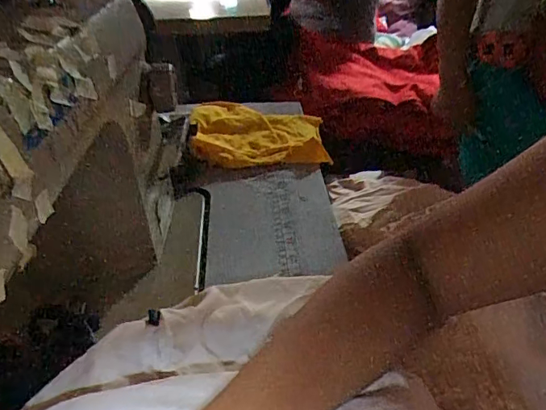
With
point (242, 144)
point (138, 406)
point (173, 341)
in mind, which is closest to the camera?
point (138, 406)

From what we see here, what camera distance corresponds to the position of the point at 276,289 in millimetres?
374

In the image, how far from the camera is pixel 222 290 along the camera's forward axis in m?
0.371

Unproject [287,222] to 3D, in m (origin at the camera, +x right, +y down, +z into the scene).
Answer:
(0.016, 0.019, 0.537)

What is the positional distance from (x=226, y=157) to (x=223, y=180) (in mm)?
32

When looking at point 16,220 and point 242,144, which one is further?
point 242,144

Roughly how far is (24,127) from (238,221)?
0.345m

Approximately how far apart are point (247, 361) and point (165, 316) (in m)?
0.063

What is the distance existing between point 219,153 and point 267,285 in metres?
0.218

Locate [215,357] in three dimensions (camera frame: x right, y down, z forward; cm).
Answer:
(-3.9, 10.4, 32.8)

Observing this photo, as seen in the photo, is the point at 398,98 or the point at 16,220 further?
the point at 398,98

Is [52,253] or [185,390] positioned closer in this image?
[185,390]

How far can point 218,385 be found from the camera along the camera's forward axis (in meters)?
0.297

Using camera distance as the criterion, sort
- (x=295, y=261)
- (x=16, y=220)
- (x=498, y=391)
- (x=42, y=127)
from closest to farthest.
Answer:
1. (x=16, y=220)
2. (x=42, y=127)
3. (x=498, y=391)
4. (x=295, y=261)

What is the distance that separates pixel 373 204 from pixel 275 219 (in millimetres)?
179

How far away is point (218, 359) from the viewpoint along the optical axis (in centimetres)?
32.8

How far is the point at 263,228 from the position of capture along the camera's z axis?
1.774 ft

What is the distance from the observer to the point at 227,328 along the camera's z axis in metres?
0.342

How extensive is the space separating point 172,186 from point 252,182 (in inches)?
3.83

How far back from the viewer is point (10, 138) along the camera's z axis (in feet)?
0.624

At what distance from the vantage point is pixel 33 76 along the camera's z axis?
0.216 meters

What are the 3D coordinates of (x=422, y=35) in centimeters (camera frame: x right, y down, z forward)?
(57.5, -65.1, 185.5)

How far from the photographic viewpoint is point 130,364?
0.995 feet
